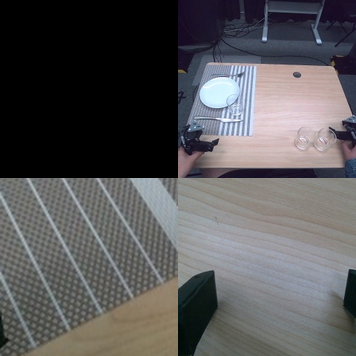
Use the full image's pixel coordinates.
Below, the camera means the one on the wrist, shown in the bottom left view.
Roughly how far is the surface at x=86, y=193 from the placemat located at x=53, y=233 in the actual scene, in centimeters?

roughly 2.2 centimeters

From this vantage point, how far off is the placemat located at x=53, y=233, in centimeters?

roughly 14.3 centimeters

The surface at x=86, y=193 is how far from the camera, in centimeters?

roughly 15.0 centimeters

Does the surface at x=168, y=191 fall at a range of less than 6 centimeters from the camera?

no

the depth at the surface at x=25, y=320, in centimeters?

roughly 13.0 centimeters

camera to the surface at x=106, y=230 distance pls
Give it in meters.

roughly 0.143 meters

